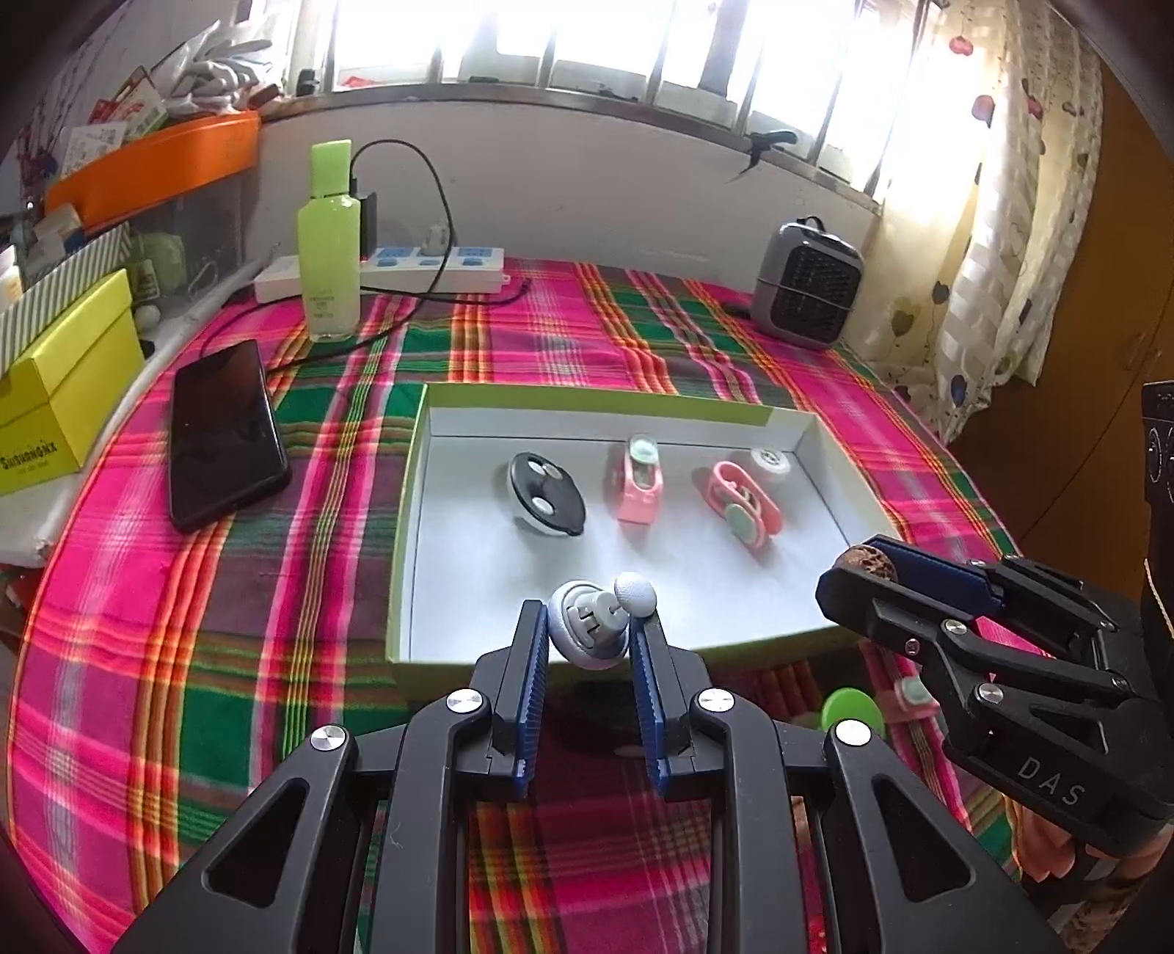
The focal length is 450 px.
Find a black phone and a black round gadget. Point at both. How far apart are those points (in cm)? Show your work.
Black phone: pixel (221, 434), depth ~ 19.5 cm
Black round gadget: pixel (547, 496), depth ~ 19.7 cm
Difference in the image plane ~ 19.5 cm
Depth difference = 19.7 - 19.5 = 0.2 cm
Straight-line distance = sqrt(difference in the image plane**2 + depth difference**2) = sqrt(19.5**2 + 0.2**2) = 19.5 cm
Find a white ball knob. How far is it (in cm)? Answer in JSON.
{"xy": [596, 622], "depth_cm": 11.2}
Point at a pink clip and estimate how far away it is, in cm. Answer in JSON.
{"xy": [637, 481], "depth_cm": 21.7}
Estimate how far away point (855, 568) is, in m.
0.120
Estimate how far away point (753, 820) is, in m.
0.049
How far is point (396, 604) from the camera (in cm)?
13.6
